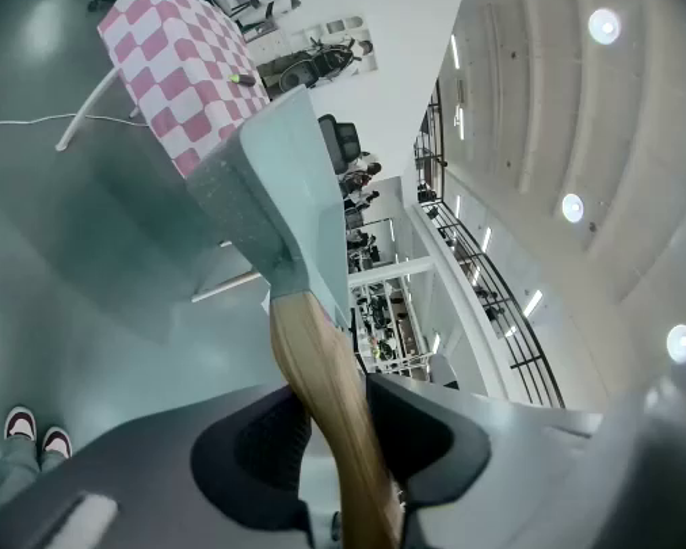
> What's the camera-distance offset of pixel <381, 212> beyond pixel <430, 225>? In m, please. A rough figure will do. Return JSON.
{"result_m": 2.1}
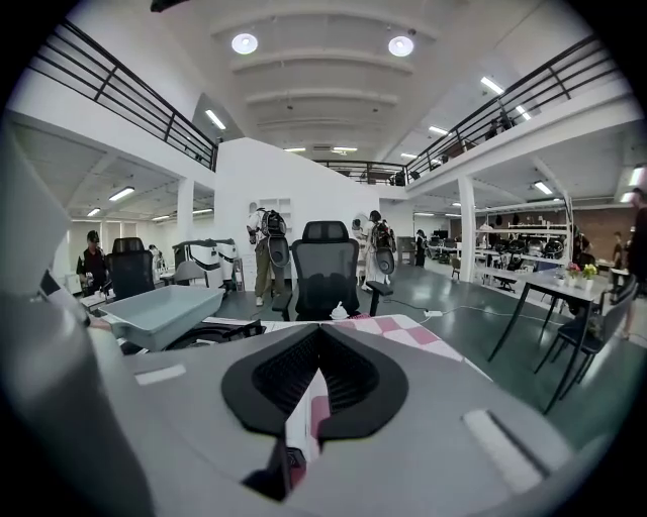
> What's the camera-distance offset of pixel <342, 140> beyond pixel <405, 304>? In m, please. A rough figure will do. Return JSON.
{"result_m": 4.3}
